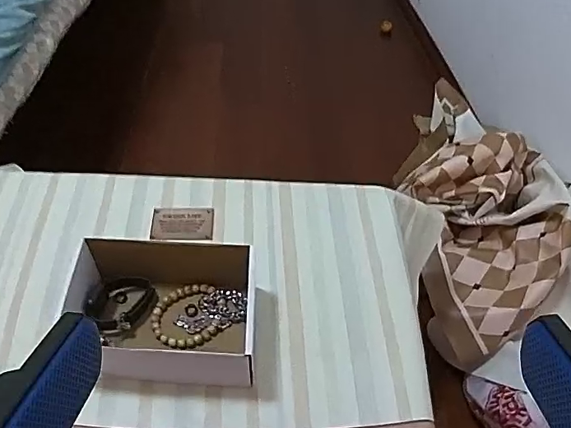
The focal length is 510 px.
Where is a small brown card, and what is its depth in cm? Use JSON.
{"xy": [183, 223], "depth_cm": 58.8}
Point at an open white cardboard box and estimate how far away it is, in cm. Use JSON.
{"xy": [183, 365], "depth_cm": 41.2}
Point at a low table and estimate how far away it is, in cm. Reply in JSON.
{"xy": [347, 272], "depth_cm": 55.3}
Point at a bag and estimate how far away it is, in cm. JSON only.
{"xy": [512, 425], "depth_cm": 68.9}
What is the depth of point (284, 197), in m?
0.629
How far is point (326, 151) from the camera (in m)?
1.378
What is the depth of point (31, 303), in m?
0.484
